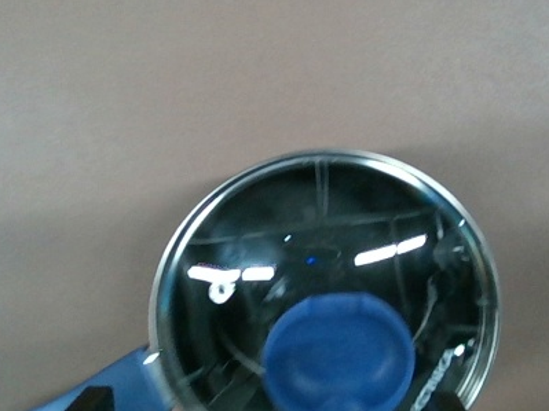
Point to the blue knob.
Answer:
(341, 359)

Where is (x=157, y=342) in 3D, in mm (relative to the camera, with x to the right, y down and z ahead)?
(-57, 67, 262)

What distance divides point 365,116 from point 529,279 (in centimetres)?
15.2

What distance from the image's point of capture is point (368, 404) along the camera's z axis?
8.30 inches

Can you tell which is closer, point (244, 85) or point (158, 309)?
point (158, 309)

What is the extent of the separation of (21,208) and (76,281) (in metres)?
0.057

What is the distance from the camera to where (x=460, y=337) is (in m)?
0.255

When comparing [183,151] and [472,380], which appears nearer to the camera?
[472,380]

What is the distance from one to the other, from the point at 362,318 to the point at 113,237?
0.636 feet

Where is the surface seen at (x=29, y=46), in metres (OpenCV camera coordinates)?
(-0.148, -0.096, 0.333)

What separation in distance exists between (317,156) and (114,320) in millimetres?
184

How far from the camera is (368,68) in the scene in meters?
0.327

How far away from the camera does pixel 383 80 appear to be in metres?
0.328

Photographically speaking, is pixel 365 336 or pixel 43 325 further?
pixel 43 325

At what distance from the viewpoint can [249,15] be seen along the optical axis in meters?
0.326

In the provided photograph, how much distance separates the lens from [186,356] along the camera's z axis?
0.872 ft

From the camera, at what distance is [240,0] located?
32.6cm

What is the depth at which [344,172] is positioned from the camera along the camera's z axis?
0.826 feet
